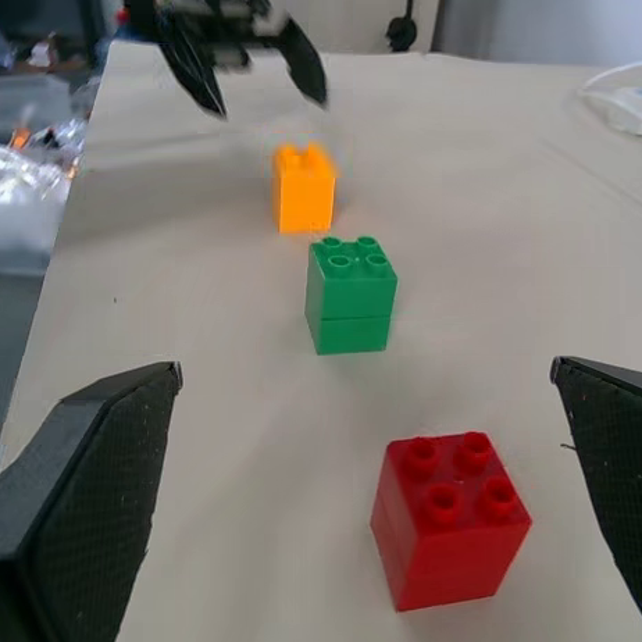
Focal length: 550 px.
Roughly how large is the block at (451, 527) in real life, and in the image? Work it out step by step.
Physical span ≈ 4.7 cm
Endpoints: (437, 437), (463, 600)
Apparent span = √((463 - 437)² + (600 - 437)²) = 165 px
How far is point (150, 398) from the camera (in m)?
0.087
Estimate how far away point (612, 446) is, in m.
0.083
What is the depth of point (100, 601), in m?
0.066
